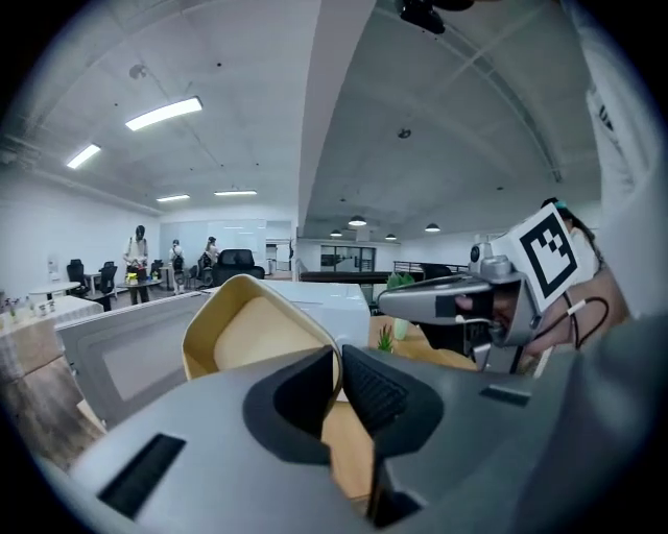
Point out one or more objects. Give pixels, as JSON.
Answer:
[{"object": "container", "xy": [248, 326]}]

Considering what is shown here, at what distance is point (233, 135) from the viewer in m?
2.393

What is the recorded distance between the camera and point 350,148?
115.25 inches

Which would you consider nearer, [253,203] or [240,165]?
[240,165]

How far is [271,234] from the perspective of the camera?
5303 mm

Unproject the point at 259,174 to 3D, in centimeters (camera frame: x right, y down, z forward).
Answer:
(-234.4, -287.5, 418.7)

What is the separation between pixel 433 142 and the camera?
2360 millimetres

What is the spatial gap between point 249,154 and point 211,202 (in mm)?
2475

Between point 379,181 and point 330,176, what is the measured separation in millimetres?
1453

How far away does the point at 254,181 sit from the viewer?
4577 millimetres

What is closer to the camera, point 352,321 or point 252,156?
point 352,321

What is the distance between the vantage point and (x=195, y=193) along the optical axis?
4082mm

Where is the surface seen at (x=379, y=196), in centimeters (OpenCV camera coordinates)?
(156.5, -249.4, 515.6)

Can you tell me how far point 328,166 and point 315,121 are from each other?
117.58 inches

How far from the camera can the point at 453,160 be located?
106.77 inches

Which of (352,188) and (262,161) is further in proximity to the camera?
(352,188)

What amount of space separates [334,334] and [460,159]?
178.40 inches

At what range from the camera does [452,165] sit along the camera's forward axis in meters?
2.910
